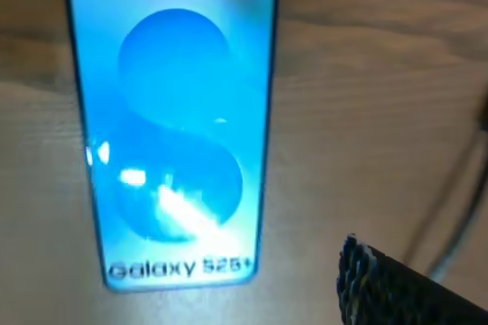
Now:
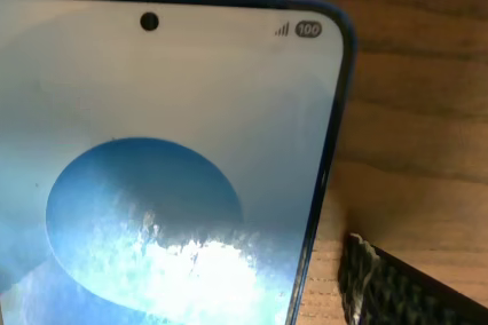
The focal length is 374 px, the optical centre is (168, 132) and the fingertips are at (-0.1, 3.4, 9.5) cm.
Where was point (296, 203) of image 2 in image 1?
[261, 45]
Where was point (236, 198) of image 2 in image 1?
[225, 41]
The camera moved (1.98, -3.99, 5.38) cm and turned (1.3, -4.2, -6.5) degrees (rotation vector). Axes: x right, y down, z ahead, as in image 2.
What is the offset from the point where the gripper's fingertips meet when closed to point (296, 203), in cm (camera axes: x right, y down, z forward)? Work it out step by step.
Match in image 1: (261, 45)
Lens distortion: small
With the camera's turn undone = (261, 45) rotated by (-1.3, 4.2, 6.5) degrees = (299, 65)
Parallax in y = 65 - 203 = -138 px
Pixels from centre = 65 - 132 = -67 px
Depth = (focal length * move down - pixels from centre * move ahead) / parallax = (374 * (-3.99) - (-67) * 5.38) / (-138) = (-1492.26 - (-360.46)) / (-138) = -1131.8 / (-138) = 8.2 cm
Right of the camera = (x - centre x) * depth / focal length = (296 - 168) * 8.2 / 374 = 2.8 cm
Down from the camera = (y - centre y) * depth / focal length = (203 - 132) * 8.2 / 374 = 1.6 cm
From the fingertips = (right, down, depth) - fingertips = (2.8, 1.6, 8.2) - (-0.1, 3.4, 9.5) = (2.9, -1.8, -1.3) cm
Is that point where the fingertips would close? no
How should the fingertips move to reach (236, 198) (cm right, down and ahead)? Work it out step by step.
Match in image 1: (225, 41)
Lens distortion: small
With the camera's turn undone = (225, 41) rotated by (-1.3, 4.2, 6.5) degrees = (263, 57)
Parallax in y = 57 - 198 = -141 px
Pixels from centre = 57 - 132 = -75 px
Depth = (focal length * move down - pixels from centre * move ahead) / parallax = (374 * (-3.99) - (-75) * 5.38) / (-141) = (-1492.26 - (-403.5)) / (-141) = -1088.76 / (-141) = 7.7 cm
Right of the camera = (x - centre x) * depth / focal length = (236 - 168) * 7.7 / 374 = 1.4 cm
Down from the camera = (y - centre y) * depth / focal length = (198 - 132) * 7.7 / 374 = 1.4 cm
From the fingertips = (right, down, depth) - fingertips = (1.4, 1.4, 7.7) - (-0.1, 3.4, 9.5) = (1.5, -2.0, -1.8) cm
Is that point where the fingertips would close? no
